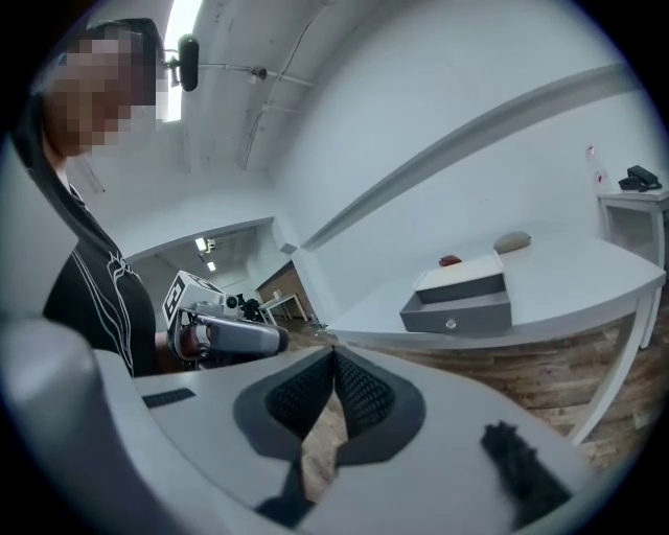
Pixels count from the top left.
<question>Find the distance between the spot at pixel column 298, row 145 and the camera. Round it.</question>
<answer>1.7 metres</answer>
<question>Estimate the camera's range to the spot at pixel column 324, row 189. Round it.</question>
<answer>1.6 metres</answer>
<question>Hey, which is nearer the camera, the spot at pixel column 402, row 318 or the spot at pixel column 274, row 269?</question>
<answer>the spot at pixel column 402, row 318</answer>
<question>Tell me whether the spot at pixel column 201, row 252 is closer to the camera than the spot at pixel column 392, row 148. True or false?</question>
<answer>false</answer>
